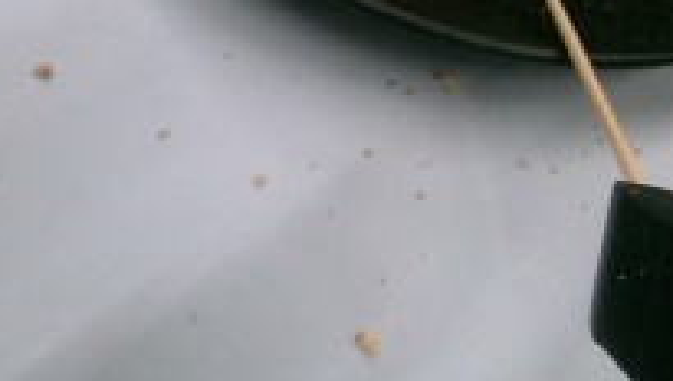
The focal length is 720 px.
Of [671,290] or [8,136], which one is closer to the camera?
[671,290]

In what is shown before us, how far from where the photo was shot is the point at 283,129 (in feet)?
0.541

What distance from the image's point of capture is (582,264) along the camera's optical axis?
6.56 inches

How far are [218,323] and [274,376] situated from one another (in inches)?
0.57

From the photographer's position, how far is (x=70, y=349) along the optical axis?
128 mm

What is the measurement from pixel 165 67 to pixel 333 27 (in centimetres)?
4.5

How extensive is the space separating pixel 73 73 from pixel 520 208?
0.349 ft

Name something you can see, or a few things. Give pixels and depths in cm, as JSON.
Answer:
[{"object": "skewer", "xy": [569, 47], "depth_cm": 16.5}]

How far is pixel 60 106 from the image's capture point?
15.2cm

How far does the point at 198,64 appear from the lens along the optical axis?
0.551 feet

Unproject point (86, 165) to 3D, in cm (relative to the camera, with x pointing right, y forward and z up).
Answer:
(-5.4, 14.7, 0.5)

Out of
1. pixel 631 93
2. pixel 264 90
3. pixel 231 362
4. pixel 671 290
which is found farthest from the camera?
pixel 631 93

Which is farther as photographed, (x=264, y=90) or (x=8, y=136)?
(x=264, y=90)

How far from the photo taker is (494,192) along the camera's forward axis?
0.171 m

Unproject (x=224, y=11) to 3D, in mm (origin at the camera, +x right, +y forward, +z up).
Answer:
(-29, 178, 45)

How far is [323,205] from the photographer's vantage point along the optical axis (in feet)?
0.516

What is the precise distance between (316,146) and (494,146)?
0.043 m

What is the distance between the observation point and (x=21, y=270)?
0.133 m
